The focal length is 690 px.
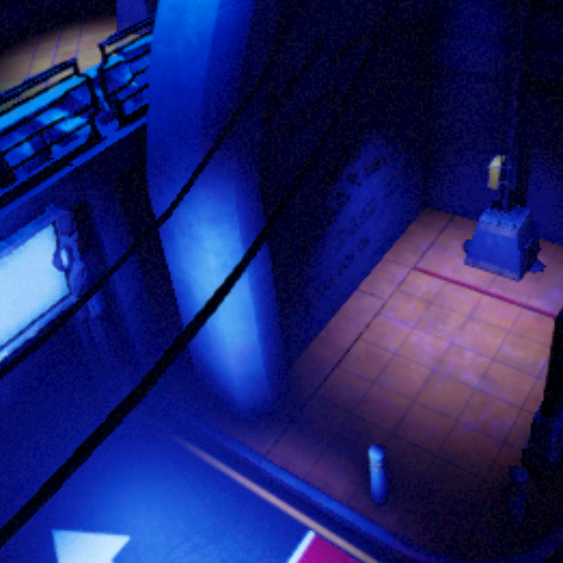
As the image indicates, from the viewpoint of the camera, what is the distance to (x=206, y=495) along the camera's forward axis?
10.7 meters

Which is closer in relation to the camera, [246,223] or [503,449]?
[246,223]

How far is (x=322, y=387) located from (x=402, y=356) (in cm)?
146

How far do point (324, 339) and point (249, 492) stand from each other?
3.02 metres

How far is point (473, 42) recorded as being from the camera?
466 inches

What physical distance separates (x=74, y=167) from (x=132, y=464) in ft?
16.3

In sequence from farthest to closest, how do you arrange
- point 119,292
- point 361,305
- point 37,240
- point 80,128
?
point 361,305 → point 119,292 → point 80,128 → point 37,240

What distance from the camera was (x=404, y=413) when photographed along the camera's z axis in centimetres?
1122

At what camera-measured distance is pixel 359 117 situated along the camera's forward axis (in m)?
11.3

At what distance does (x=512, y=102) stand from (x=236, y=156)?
5.52 meters

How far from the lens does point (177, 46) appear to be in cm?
798

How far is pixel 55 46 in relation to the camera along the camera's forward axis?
1311 cm

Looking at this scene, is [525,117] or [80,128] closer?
[80,128]

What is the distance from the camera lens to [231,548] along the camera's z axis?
1009 cm

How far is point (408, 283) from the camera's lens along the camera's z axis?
13.3m

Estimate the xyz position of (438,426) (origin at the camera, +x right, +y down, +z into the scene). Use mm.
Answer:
(2313, 2070, 10995)

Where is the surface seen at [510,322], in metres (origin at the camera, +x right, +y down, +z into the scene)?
(3.87, 0.60, 12.37)

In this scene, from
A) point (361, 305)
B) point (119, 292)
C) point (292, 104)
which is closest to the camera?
point (292, 104)

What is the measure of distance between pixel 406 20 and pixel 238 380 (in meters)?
6.64

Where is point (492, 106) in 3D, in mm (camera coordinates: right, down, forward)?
(3828, -3260, 12587)

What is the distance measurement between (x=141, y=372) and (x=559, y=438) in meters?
6.31

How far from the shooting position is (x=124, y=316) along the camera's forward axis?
10.7m

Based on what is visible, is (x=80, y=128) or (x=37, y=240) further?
(x=80, y=128)
